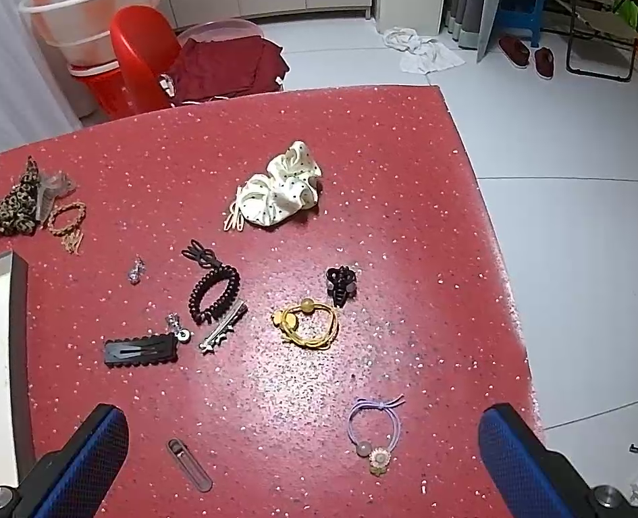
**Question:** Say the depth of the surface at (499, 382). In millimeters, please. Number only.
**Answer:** 358

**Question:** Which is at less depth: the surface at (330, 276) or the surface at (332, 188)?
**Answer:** surface at (330, 276)

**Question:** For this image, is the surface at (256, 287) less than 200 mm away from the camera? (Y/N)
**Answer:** N.

